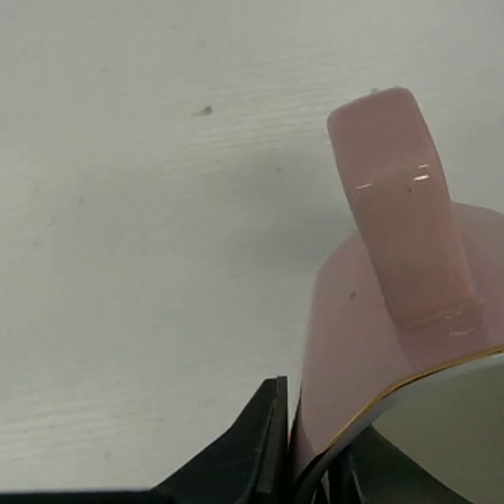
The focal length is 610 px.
<question>Suppose another picture is butted against this photo's left edge. Is the handle nearer that shared border than the opposite edge?</question>
<answer>no</answer>
<question>Would turning the camera to the right make the handle drift toward the edge of the frame?</question>
<answer>no</answer>
